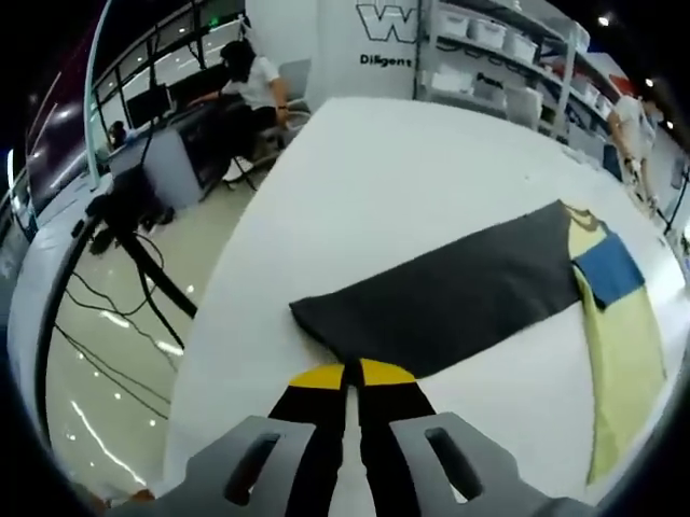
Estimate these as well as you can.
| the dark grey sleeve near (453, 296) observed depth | 17.9 centimeters |
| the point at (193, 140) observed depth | 123.3 centimeters |
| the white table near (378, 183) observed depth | 29.9 centimeters |
